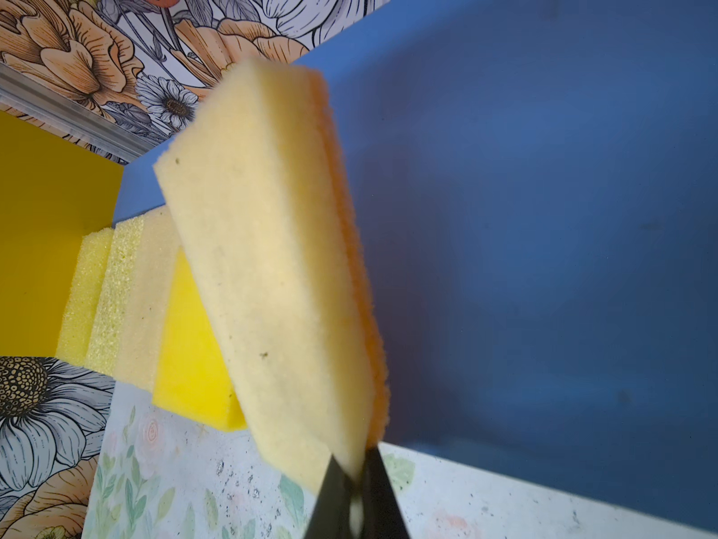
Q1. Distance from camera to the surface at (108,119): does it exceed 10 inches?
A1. Yes.

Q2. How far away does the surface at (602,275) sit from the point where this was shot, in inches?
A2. Approximately 3 inches.

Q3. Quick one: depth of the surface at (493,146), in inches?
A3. Approximately 5 inches.

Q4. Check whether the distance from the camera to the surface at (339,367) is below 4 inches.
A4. Yes.

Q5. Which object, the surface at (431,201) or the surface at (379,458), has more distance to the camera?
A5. The surface at (431,201).

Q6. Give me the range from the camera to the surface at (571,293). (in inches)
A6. Approximately 4 inches.

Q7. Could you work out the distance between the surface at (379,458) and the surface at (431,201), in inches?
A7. Approximately 4 inches.

